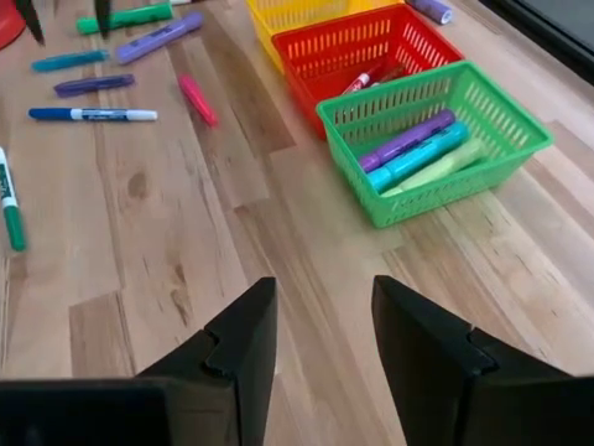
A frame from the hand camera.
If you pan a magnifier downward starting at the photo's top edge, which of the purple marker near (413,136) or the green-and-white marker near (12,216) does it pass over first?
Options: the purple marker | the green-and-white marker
the purple marker
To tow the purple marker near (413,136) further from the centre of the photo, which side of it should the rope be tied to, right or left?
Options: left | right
right
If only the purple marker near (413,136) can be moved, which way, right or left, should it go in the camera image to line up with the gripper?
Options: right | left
left
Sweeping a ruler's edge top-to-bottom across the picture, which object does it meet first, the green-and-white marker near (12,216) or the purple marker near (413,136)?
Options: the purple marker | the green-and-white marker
the purple marker
